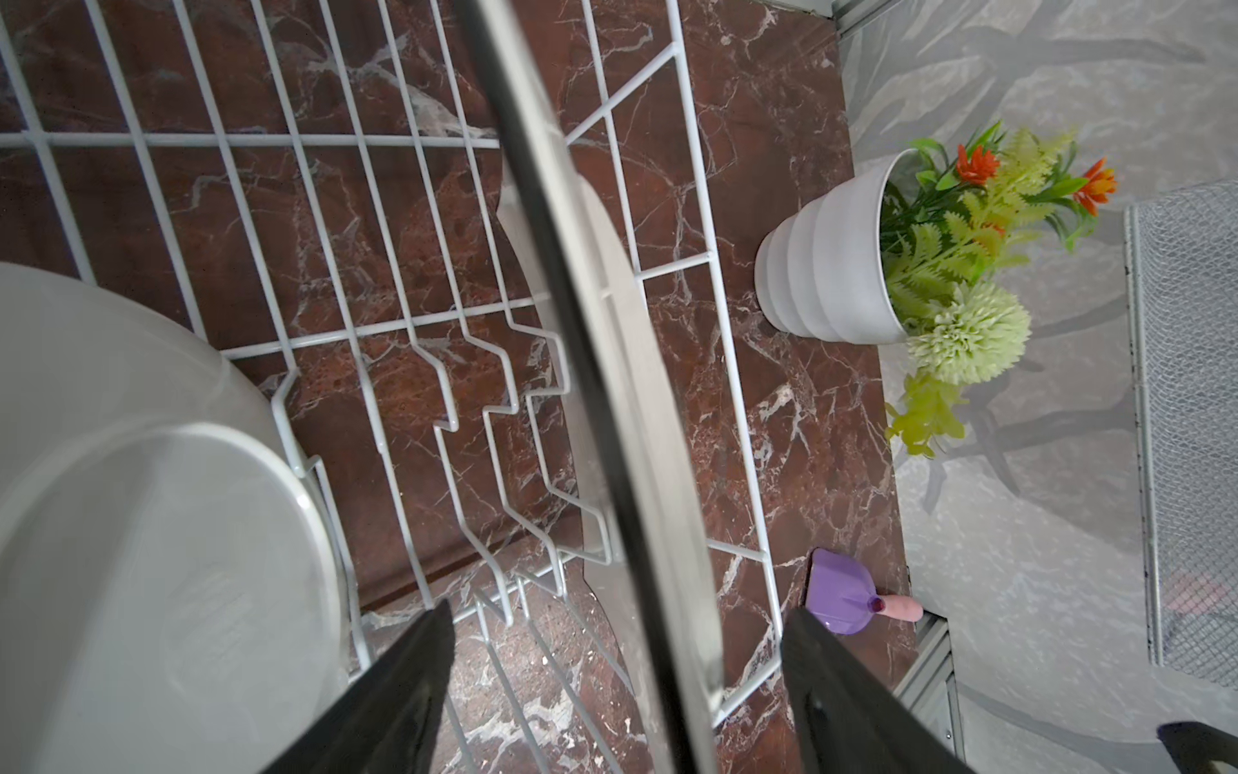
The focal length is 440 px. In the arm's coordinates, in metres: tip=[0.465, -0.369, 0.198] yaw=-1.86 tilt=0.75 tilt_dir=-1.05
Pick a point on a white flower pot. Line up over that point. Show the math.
White flower pot: pixel (823, 297)
Going straight down, the gripper lands at: (439, 496)
Offset right in the image ≈ 0.252 m
Offset up in the image ≈ 0.122 m
Image right, in the arm's axes = (cos(yaw), sin(yaw)) = (cos(-1.86), sin(-1.86)) = (-0.285, -0.958)
Image up, in the arm's axes = (-sin(yaw), cos(yaw)) = (0.958, -0.285)
Move = offset right × image right + offset up × image up = 0.252 × (-0.285, -0.958) + 0.122 × (0.958, -0.285) = (0.045, -0.276) m
Target = tip + move = (0.465, -0.369) + (0.045, -0.276) = (0.510, -0.645) m
Length of the move = √(0.045² + (-0.276)²) = 0.280 m
Already lined up (within 0.02 m)? 0.280 ≥ 0.02, so no
